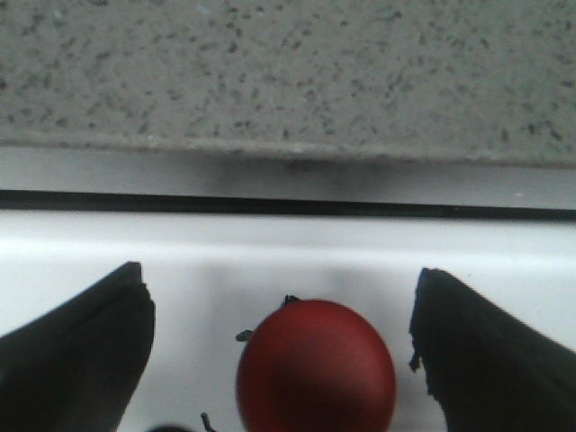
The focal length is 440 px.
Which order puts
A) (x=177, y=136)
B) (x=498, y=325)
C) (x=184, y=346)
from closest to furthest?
1. (x=498, y=325)
2. (x=177, y=136)
3. (x=184, y=346)

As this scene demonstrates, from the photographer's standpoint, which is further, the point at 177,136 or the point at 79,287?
the point at 79,287

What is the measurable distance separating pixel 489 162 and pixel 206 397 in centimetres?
13.6

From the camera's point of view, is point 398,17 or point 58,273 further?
point 58,273

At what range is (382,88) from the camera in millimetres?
108

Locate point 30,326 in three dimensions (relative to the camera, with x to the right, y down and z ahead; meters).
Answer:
(-0.044, 0.022, 0.076)

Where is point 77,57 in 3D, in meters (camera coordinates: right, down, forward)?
(-0.050, -0.033, 0.106)

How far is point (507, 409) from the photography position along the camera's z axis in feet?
0.245

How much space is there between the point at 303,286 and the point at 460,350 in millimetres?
104

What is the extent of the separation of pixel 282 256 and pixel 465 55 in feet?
0.365

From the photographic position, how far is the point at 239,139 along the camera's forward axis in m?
0.103

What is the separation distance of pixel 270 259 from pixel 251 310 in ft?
0.074

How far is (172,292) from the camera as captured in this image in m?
0.185

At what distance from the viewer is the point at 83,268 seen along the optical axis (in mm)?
186

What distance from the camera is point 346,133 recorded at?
0.342 ft

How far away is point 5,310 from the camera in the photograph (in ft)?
0.587

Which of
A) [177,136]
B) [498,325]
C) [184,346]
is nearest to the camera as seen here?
[498,325]

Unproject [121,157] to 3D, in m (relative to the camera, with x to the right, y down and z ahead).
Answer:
(-0.041, -0.009, 0.110)

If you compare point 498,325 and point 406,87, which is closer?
point 498,325

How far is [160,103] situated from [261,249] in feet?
0.330

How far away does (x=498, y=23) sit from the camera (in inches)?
4.54

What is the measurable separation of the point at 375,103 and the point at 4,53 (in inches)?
3.50

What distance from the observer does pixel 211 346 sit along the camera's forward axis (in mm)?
179
